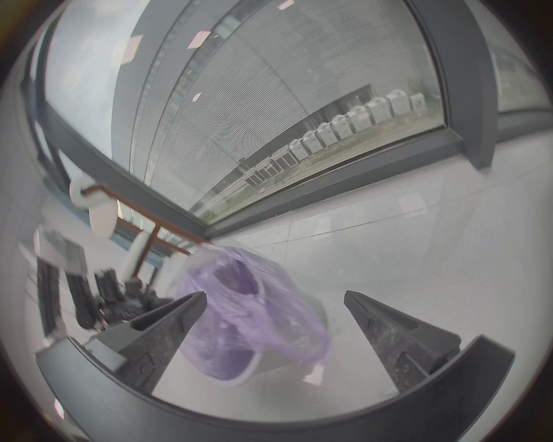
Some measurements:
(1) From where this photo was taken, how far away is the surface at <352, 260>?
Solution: roughly 0.347 m
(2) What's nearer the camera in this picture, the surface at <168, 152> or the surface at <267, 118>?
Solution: the surface at <267, 118>
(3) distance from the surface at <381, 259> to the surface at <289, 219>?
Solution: roughly 0.360 m
